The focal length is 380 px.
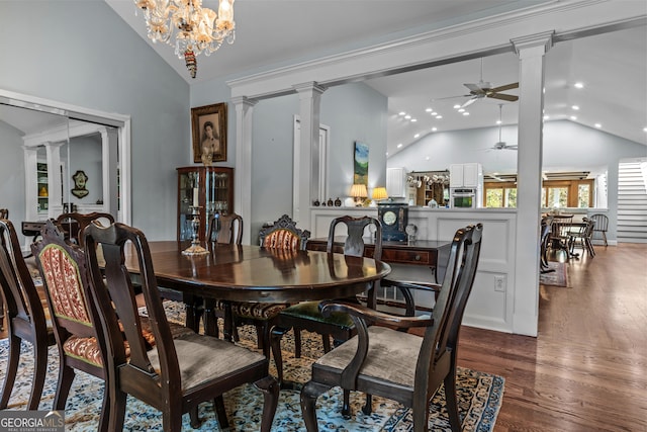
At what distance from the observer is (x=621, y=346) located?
2.92 metres

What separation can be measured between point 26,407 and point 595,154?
1333 cm

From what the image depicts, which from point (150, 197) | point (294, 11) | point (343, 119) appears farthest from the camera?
point (343, 119)

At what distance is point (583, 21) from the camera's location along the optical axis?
2906 mm

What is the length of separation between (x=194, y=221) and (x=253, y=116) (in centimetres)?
290

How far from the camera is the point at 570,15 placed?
2947 millimetres

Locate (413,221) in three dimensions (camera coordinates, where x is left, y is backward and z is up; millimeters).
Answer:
(-874, -3711, -49)

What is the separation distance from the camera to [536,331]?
10.3ft

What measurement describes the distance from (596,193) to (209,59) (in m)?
11.8

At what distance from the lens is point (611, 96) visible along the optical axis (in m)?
7.62

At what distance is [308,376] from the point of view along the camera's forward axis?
7.58 feet

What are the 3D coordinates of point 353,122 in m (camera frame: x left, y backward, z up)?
(-0.54, -6.91, 1.67)

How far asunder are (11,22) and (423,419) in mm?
4846

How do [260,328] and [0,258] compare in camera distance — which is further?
[260,328]

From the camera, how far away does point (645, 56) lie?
16.8ft

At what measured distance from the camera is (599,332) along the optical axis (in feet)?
10.7

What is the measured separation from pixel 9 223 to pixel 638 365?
146 inches

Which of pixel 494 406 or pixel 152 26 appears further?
pixel 152 26

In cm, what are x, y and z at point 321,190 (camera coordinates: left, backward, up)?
(3, -634, 42)

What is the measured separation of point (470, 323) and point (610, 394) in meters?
1.32

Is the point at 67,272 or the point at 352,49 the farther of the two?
the point at 352,49

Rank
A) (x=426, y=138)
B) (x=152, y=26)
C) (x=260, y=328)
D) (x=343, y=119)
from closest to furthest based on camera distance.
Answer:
1. (x=260, y=328)
2. (x=152, y=26)
3. (x=343, y=119)
4. (x=426, y=138)

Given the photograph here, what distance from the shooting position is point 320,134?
6160mm
